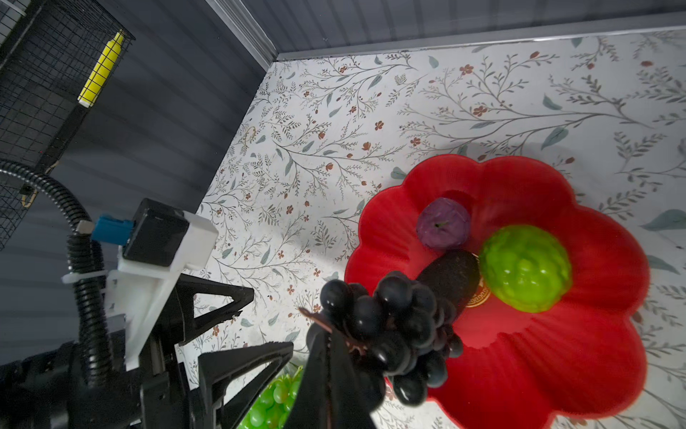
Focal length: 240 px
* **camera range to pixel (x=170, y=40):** 52 centimetres
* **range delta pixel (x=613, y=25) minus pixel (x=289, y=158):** -20 centimetres
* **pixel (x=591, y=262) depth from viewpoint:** 21 centimetres
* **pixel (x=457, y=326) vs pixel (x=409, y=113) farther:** pixel (x=409, y=113)
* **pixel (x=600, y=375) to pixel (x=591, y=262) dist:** 8 centimetres
